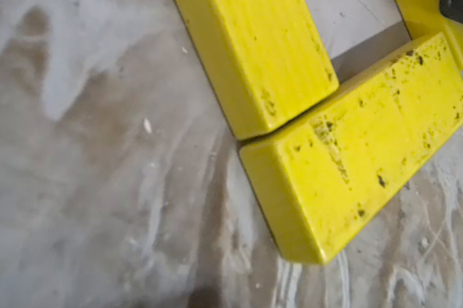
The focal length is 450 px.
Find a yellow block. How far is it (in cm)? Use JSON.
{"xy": [327, 170], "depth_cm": 10.5}
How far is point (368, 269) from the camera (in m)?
0.129
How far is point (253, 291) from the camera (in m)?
0.104
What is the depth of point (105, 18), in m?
0.097
